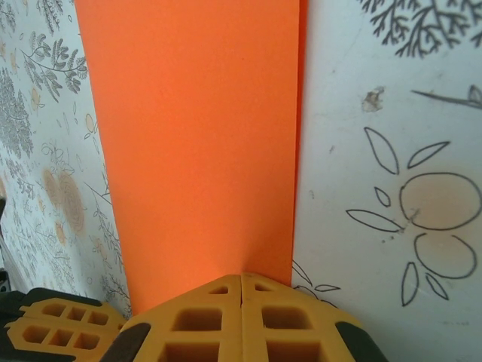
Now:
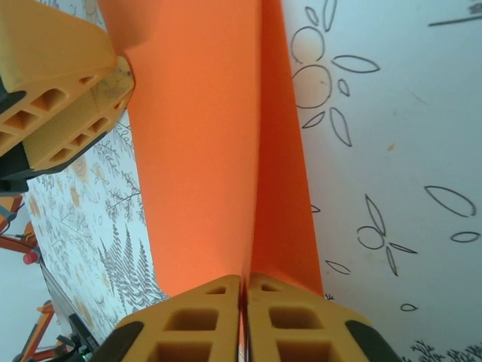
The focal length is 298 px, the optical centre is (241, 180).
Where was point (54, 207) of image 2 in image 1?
[29, 214]
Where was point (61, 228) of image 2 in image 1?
[33, 235]
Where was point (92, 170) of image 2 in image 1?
[90, 238]
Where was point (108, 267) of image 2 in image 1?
hidden
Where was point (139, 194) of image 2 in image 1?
hidden
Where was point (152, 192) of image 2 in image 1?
hidden
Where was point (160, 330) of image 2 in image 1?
on the gripper
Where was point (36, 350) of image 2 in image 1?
out of view
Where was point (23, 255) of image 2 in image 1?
out of view
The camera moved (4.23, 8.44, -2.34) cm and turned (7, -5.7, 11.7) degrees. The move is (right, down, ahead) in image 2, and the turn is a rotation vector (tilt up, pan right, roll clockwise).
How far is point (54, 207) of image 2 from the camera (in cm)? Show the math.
Same point in image 1: (29, 214)
Lens distortion: small
With the camera's turn undone = (29, 214) rotated by (-7, 5.7, -11.7) degrees = (80, 287)
Shift in y = 287 − 207 = 80 px
Pixels from centre = 287 − 180 = 107 px
Depth = (focal length × move down − pixels from centre × move ahead) ÷ shift = (298 × 8.44 − 107 × (-2.34)) ÷ 80 = (2515.12 − (-250.38)) ÷ 80 = 2765.5 ÷ 80 = 34.6 cm
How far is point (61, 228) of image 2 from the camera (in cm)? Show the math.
Same point in image 1: (33, 235)
Lens distortion: small
With the camera's turn undone = (33, 235) rotated by (-7, 5.7, -11.7) degrees = (86, 307)
Shift in y = 307 − 228 = 79 px
Pixels from centre = 307 − 180 = 127 px
Depth = (focal length × move down − pixels from centre × move ahead) ÷ shift = (298 × 8.44 − 127 × (-2.34)) ÷ 79 = (2515.12 − (-297.18)) ÷ 79 = 2812.3 ÷ 79 = 35.6 cm
